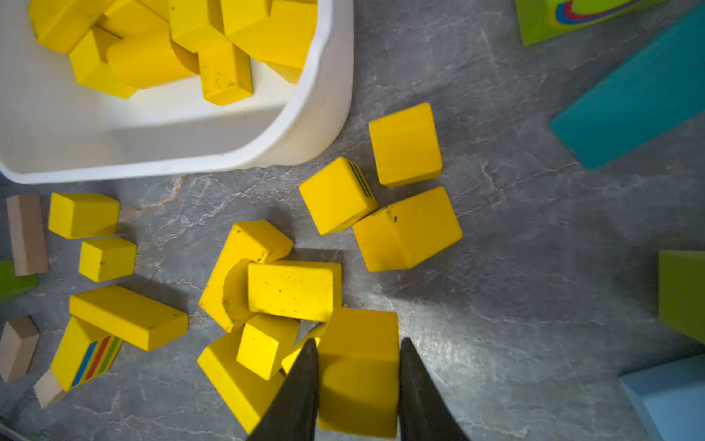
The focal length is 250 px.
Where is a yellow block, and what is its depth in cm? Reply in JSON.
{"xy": [405, 140], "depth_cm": 11.6}
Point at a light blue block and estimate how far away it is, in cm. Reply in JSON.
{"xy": [622, 98], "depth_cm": 10.1}
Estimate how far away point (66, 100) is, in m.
0.182
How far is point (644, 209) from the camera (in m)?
0.113
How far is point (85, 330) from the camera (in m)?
0.196
